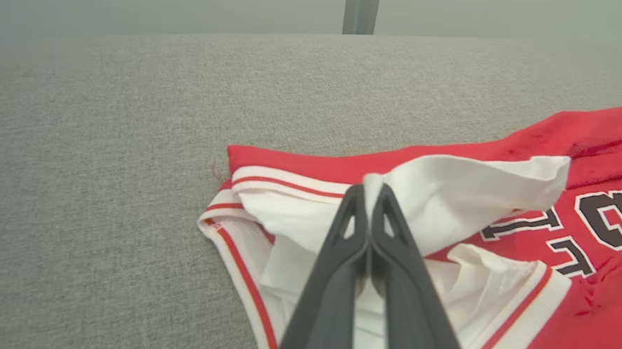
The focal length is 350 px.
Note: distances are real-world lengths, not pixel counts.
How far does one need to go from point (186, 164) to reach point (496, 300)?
0.184m

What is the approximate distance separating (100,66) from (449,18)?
2.383 feet

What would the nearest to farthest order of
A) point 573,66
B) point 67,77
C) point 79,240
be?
point 79,240 < point 67,77 < point 573,66

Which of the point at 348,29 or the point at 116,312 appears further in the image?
the point at 348,29

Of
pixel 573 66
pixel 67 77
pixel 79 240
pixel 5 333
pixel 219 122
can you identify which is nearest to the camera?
pixel 5 333

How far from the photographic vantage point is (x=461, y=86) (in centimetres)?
31.8

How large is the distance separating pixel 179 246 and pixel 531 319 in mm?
170

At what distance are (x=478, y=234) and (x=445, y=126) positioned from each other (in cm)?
10.8

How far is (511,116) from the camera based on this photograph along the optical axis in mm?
284

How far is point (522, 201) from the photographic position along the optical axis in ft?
0.507

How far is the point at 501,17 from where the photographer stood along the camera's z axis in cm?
78.7

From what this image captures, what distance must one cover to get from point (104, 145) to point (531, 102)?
1.155 feet

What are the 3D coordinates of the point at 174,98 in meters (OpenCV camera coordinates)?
(-0.100, -0.056, 0.265)

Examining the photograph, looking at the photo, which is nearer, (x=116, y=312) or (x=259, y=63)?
(x=116, y=312)

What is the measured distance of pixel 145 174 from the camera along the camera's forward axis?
8.13 inches

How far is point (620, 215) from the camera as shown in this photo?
0.666ft

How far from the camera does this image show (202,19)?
2.090ft

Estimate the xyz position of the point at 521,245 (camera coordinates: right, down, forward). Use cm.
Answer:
(12.1, 4.1, 18.4)

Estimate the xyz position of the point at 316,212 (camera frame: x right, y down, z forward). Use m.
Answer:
(0.003, 0.018, 0.163)

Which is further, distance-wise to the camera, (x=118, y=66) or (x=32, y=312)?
(x=118, y=66)

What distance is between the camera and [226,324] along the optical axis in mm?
151

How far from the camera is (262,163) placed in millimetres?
195

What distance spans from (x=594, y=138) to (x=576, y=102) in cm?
11.5
